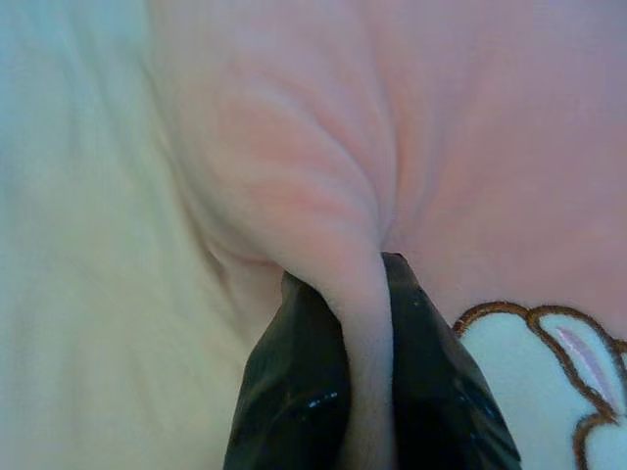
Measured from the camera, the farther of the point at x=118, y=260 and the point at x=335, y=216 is the point at x=118, y=260.
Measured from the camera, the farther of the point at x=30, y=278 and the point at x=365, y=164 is the point at x=30, y=278.
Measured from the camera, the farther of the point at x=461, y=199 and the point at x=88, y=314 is the point at x=88, y=314.
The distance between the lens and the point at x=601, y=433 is 9 cm.
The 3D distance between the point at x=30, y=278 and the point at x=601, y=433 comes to 21 cm.
